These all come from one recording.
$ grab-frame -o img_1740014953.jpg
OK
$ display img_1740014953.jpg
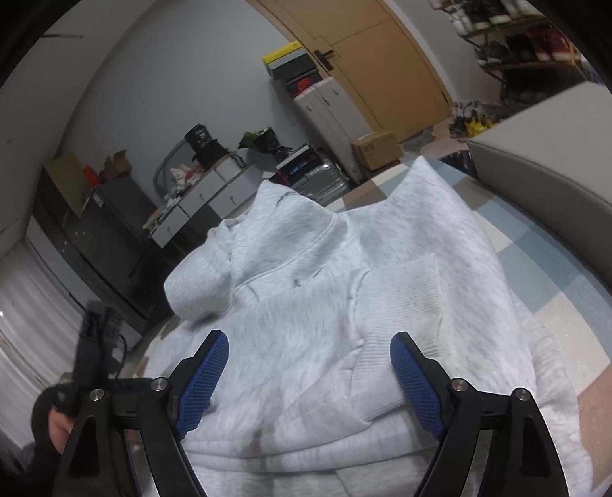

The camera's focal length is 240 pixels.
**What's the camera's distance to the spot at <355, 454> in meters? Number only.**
0.085

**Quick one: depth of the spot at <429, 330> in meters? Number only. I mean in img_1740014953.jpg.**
0.115

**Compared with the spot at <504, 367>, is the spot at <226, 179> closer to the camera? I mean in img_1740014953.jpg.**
No.

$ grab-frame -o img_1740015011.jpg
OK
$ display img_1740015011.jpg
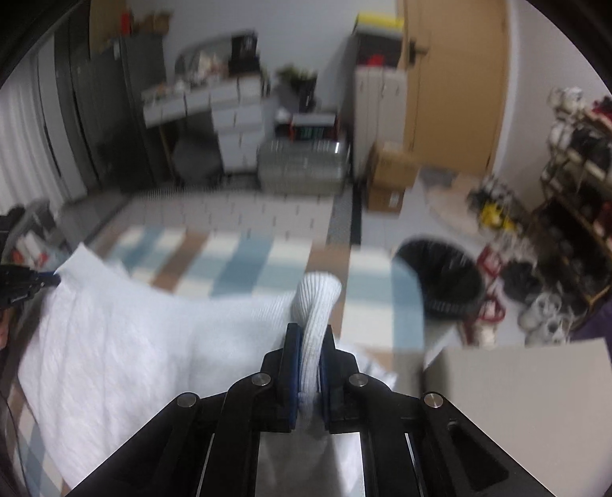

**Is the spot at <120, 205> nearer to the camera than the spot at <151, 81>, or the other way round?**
spot at <151, 81>

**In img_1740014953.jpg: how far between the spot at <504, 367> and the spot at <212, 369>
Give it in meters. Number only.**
0.135

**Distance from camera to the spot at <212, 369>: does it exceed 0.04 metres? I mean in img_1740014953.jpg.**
Yes.

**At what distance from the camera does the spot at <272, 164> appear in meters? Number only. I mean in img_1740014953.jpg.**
1.792

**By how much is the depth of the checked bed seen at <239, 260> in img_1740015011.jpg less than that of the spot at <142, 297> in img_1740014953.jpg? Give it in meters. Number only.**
1.627

